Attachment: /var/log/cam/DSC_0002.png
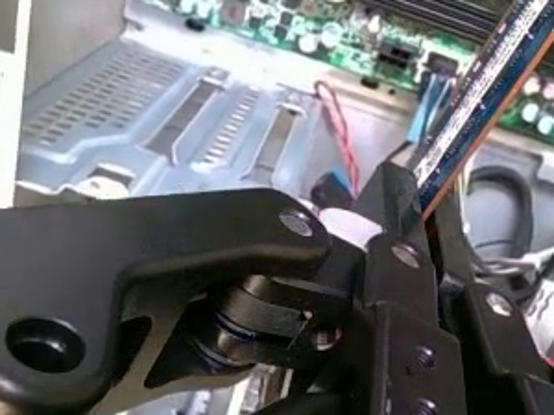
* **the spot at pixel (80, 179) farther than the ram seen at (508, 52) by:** 8 centimetres
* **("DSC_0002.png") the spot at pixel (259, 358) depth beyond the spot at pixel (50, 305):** 3 centimetres
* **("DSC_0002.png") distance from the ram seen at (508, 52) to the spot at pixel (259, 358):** 8 centimetres
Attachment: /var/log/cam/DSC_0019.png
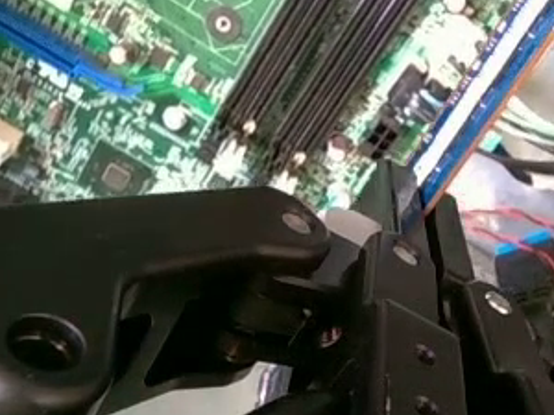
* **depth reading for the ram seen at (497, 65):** 15 centimetres
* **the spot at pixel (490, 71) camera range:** 16 centimetres
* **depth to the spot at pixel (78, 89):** 27 centimetres
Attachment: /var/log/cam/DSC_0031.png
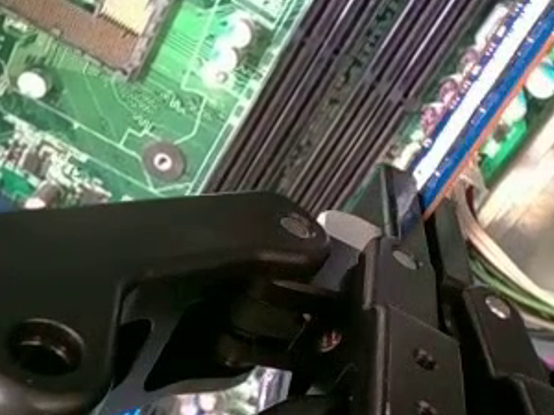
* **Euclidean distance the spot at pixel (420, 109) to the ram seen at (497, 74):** 2 centimetres
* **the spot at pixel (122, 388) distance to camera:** 9 centimetres
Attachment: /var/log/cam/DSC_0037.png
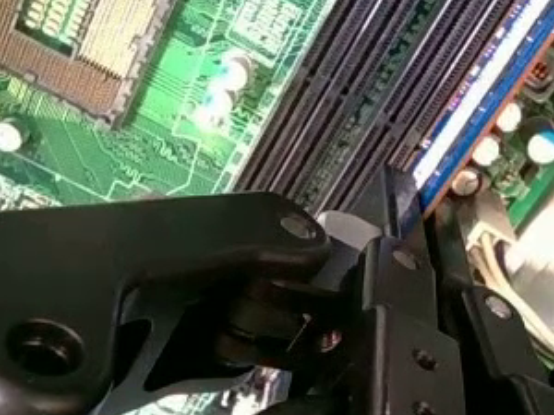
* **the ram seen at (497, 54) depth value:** 15 centimetres
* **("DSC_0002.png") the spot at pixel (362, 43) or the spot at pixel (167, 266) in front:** The spot at pixel (167, 266)
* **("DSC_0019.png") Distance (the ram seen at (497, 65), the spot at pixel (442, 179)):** 3 centimetres
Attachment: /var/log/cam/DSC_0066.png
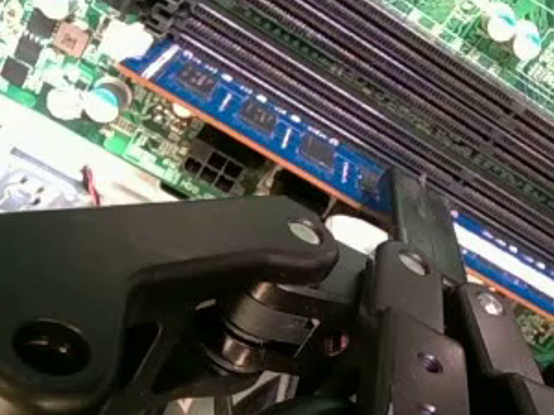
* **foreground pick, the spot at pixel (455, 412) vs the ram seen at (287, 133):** The spot at pixel (455, 412)
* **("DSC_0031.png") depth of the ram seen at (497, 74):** 17 centimetres
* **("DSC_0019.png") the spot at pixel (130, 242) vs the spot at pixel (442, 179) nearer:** The spot at pixel (130, 242)
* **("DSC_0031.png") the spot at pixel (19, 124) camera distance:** 21 centimetres
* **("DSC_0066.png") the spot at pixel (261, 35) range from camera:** 17 centimetres
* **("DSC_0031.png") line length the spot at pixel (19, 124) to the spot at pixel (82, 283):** 14 centimetres
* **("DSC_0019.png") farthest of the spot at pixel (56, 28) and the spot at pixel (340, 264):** The spot at pixel (56, 28)
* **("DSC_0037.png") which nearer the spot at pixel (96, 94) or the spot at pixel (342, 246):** The spot at pixel (342, 246)
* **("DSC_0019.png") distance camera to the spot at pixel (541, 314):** 23 centimetres
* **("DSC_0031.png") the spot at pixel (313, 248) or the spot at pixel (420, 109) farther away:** The spot at pixel (420, 109)
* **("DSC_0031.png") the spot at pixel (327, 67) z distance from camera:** 19 centimetres
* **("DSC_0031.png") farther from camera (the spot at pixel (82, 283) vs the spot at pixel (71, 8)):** The spot at pixel (71, 8)
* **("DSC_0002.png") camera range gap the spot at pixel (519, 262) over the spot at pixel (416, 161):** 17 centimetres
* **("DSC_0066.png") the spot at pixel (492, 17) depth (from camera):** 16 centimetres
